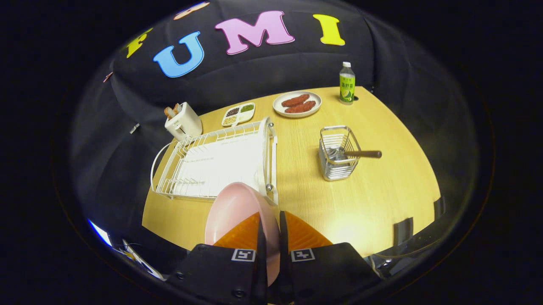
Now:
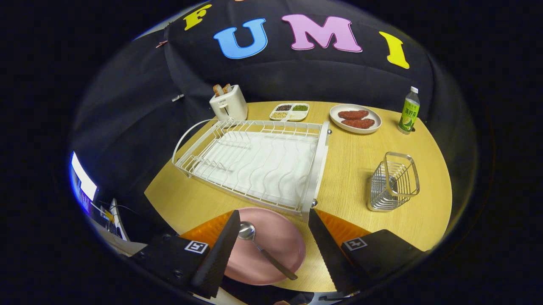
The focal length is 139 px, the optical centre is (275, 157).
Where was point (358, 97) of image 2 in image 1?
[300, 82]
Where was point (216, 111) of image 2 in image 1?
[174, 133]
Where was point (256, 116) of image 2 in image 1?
[209, 127]
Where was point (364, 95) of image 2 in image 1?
[303, 80]
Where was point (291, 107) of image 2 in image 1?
[239, 110]
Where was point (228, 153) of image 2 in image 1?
[195, 168]
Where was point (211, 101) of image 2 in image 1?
[166, 125]
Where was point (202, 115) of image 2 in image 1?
[161, 138]
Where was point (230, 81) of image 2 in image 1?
[178, 99]
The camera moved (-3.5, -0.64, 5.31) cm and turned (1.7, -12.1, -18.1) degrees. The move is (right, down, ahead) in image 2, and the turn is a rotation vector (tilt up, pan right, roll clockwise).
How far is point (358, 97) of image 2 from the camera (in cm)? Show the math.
Same point in image 1: (300, 82)
Lens distortion: too large to triangulate
Estimated depth ≈ 57.4 cm
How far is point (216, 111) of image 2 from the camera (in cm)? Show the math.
Same point in image 1: (174, 133)
Lens distortion: too large to triangulate
Estimated depth ≈ 50.3 cm
